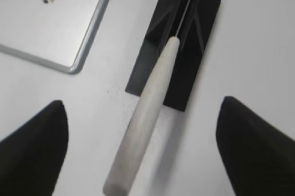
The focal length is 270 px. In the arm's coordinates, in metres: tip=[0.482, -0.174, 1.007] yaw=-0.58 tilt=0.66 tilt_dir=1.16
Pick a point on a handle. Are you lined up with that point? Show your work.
Handle: at (145, 124)
Where the gripper would land if lowered straight down: (155, 122)
Offset right in the picture ~ -0.007 m
Offset up in the picture ~ -0.001 m
Picture right, in the arm's axes = (cos(yaw), sin(yaw)) = (cos(-0.58), sin(-0.58)) = (0.836, -0.548)
Picture up, in the arm's axes = (-sin(yaw), cos(yaw)) = (0.548, 0.836)
Move = offset right * picture right + offset up * picture up = -0.007 * (0.836, -0.548) + (-0.001) * (0.548, 0.836) = (-0.006, 0.003) m
Target = tip + move = (0.482, -0.174) + (-0.006, 0.003) = (0.476, -0.171) m
Distance to move = sqrt((-0.006)**2 + 0.003**2) = 0.007 m
Lined up (within 0.02 m)? 0.007 < 0.02, so yes
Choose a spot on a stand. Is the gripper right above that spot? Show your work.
Stand: at (189, 24)
Where the gripper would land if lowered straight down: (155, 122)
Offset right in the picture ~ 0.028 m
Offset up in the picture ~ 0.079 m
Picture right, in the arm's axes = (cos(yaw), sin(yaw)) = (cos(-0.58), sin(-0.58)) = (0.836, -0.548)
Picture up, in the arm's axes = (-sin(yaw), cos(yaw)) = (0.548, 0.836)
Move = offset right * picture right + offset up * picture up = 0.028 * (0.836, -0.548) + 0.079 * (0.548, 0.836) = (0.067, 0.051) m
Target = tip + move = (0.482, -0.174) + (0.067, 0.051) = (0.549, -0.123) m
Distance to move = sqrt(0.067**2 + 0.051**2) = 0.084 m
Lined up (within 0.02 m)? 0.084 >= 0.02, so no
